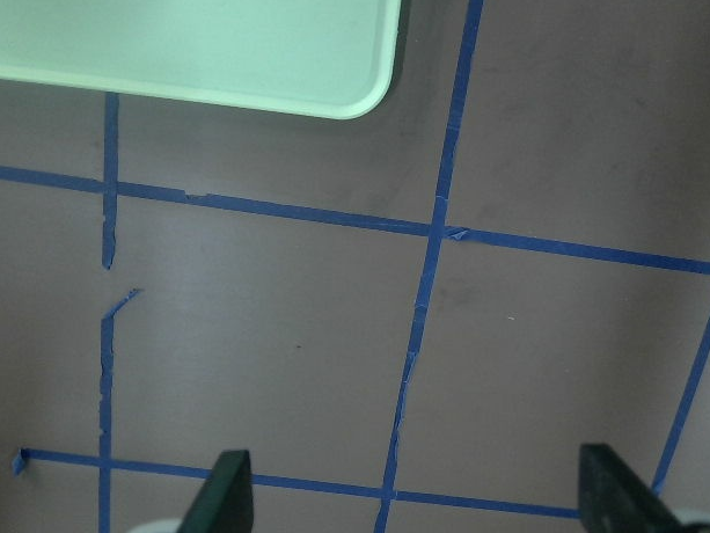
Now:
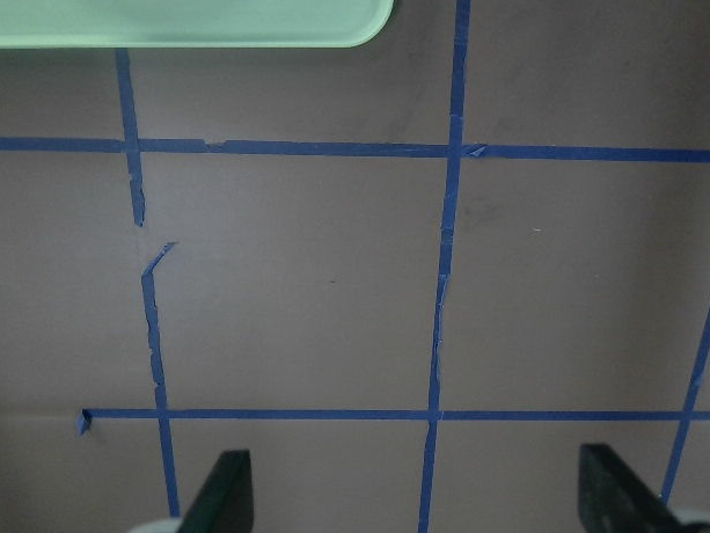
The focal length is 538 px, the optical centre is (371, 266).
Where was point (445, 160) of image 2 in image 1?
[426, 239]
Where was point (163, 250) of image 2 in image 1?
[128, 296]
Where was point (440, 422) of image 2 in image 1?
[393, 502]
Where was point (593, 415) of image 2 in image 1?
[551, 510]
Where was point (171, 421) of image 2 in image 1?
[113, 471]
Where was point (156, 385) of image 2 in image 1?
[102, 432]
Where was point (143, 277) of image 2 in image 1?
[103, 320]
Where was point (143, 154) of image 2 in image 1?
[120, 197]
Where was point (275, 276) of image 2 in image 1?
[240, 334]
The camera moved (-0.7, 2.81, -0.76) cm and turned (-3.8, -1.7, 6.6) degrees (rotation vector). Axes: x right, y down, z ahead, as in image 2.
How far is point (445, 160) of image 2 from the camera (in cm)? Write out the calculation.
In image 1: (426, 239)
Lens distortion: small
Corrected for the turn = (426, 239) rotated by (3.8, 1.7, -6.6) degrees = (437, 196)
Disparity in y = 196 - 160 = 36 px
Pixels from centre = 196 - 266 = -70 px
Depth = (focal length × move down - pixels from centre × move ahead) / disparity = (538 × 2.81 - (-70) × (-0.76)) / 36 = (1511.78 - 53.2) / 36 = 1458.58 / 36 = 40.5 cm
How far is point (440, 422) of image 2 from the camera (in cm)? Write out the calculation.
In image 1: (393, 502)
Lens distortion: small
Corrected for the turn = (393, 502) rotated by (3.8, 1.7, -6.6) degrees = (433, 456)
Disparity in y = 456 - 422 = 34 px
Pixels from centre = 456 - 266 = 190 px
Depth = (focal length × move down - pixels from centre × move ahead) / disparity = (538 × 2.81 - 190 × (-0.76)) / 34 = (1511.78 - (-144.4)) / 34 = 1656.18 / 34 = 48.7 cm
